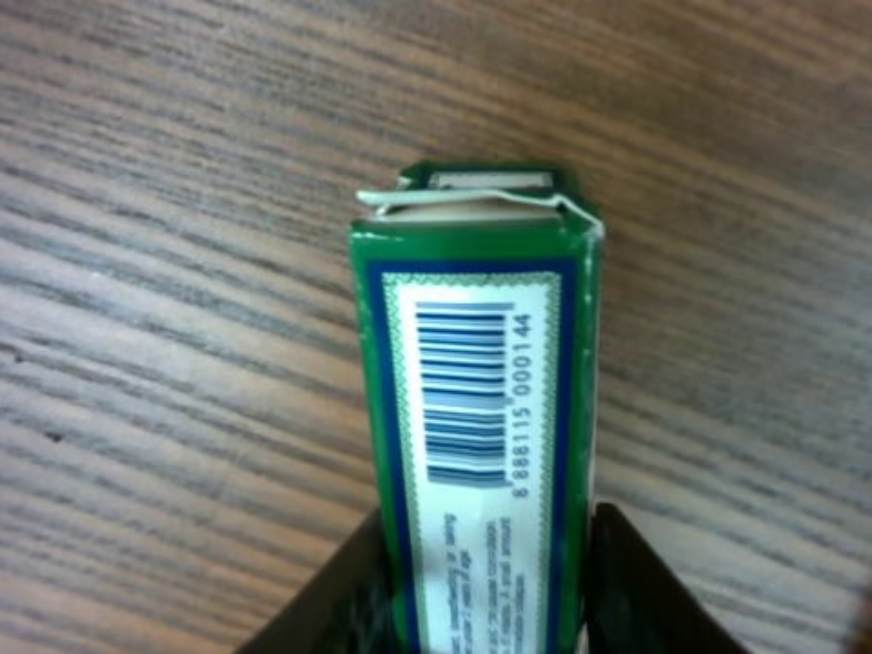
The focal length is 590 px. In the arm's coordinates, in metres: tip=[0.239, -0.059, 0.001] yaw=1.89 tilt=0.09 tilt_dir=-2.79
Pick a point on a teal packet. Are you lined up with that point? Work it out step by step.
Teal packet: pixel (475, 244)
Where the gripper would land: (493, 537)
Gap right in the picture ≈ -0.002 m
Gap up in the picture ≈ 0.051 m
Picture right, in the arm's axes = (cos(yaw), sin(yaw)) = (cos(1.89), sin(1.89)) = (-0.314, 0.949)
Picture up, in the arm's axes = (-sin(yaw), cos(yaw)) = (-0.949, -0.314)
Move = gap right × picture right + gap up × picture up = -0.002 × (-0.314, 0.949) + 0.051 × (-0.949, -0.314) = (-0.048, -0.018) m
Target = tip + move = (0.239, -0.059) + (-0.048, -0.018) = (0.191, -0.077) m
Length of the move = √((-0.048)² + (-0.018)²) = 0.051 m
Lined up (within 0.02 m)? 0.051 ≥ 0.02, so no
